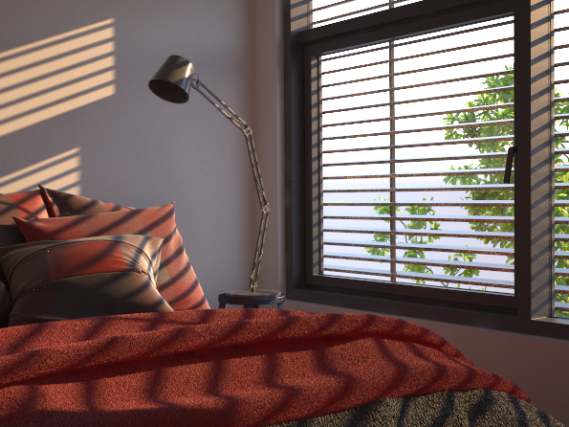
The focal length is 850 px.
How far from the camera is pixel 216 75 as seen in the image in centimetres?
456

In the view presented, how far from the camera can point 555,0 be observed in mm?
3474

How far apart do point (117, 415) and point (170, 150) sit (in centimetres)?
272

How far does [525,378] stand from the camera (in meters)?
3.41

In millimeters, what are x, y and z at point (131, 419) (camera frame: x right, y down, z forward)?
(-321, 433, 1757)

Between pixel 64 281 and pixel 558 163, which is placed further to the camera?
pixel 558 163

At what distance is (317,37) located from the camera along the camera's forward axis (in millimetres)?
4477

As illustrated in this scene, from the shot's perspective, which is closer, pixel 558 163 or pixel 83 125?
pixel 558 163

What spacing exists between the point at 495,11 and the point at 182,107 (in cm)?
165

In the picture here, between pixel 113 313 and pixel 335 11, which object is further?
pixel 335 11

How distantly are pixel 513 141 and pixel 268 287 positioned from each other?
1.64 metres

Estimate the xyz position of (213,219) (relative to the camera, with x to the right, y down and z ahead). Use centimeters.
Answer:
(-38, 3, 455)

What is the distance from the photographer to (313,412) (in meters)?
2.05

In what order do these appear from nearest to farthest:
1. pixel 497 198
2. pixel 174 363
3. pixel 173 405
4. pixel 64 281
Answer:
pixel 173 405, pixel 174 363, pixel 64 281, pixel 497 198

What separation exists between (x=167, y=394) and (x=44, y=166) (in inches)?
88.5

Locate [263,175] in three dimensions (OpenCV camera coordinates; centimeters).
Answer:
(-12, -21, 468)

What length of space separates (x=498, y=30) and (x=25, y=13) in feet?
6.98

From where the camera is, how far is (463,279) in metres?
3.86

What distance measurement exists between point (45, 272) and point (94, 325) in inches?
30.8

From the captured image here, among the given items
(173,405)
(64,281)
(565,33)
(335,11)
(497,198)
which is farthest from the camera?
(335,11)

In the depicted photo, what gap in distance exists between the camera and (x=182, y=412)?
1.84 m

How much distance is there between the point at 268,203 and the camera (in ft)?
14.1

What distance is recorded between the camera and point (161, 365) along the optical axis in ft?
6.91
